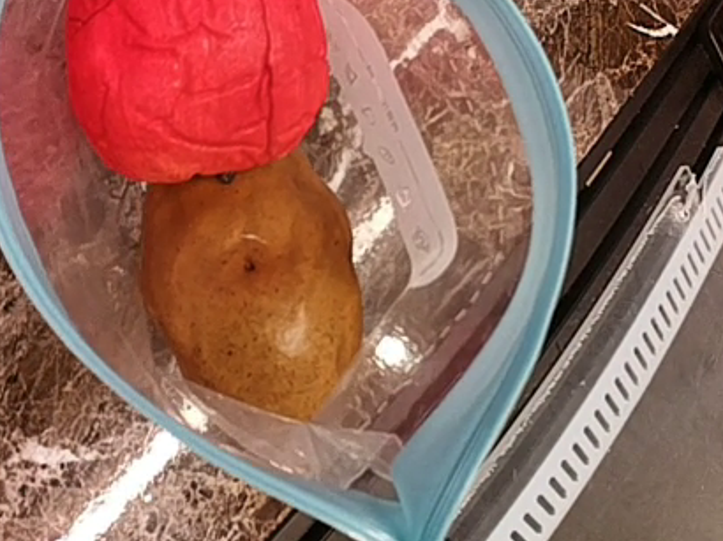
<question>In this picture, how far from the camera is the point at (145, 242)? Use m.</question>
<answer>It's 0.148m away.</answer>
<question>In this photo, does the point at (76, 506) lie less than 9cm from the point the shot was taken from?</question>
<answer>nope</answer>
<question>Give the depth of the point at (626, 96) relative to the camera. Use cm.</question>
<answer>Estimated at 30.6cm.</answer>
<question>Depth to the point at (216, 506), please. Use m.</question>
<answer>About 0.203m from the camera.</answer>
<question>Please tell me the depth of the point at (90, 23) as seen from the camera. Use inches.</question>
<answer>The camera is 4.4in from the point at (90, 23).</answer>
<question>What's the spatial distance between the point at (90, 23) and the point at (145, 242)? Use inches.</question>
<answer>roughly 2.3in</answer>
